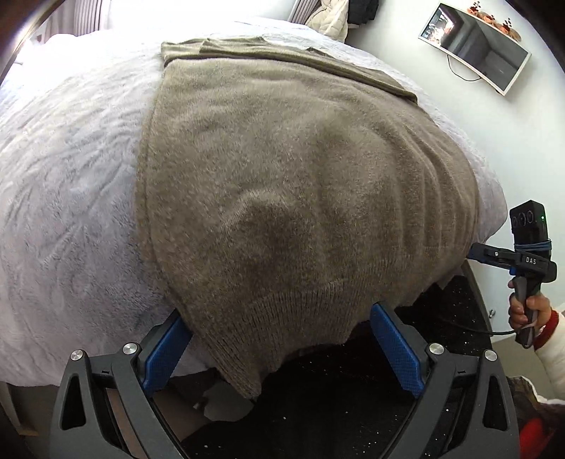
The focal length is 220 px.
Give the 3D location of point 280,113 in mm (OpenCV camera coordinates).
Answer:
(-2, -89, 133)

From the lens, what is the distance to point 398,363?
0.071 metres

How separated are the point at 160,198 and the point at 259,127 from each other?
7.3cm

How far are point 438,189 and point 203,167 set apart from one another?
190 mm

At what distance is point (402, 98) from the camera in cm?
29.2

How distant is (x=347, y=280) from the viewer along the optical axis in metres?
0.112

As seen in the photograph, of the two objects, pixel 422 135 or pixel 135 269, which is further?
pixel 422 135

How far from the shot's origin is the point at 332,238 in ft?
0.366

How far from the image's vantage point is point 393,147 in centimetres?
15.5

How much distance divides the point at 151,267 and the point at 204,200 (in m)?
0.038

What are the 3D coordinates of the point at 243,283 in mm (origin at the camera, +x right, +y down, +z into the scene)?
(-18, 18, 92)

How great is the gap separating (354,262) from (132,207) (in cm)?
11.8

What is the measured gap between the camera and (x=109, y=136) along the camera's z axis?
0.316ft

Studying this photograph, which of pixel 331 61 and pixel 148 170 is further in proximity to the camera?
pixel 331 61

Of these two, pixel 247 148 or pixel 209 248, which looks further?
pixel 247 148

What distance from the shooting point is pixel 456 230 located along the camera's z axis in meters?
0.167

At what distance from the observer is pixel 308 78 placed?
0.190m
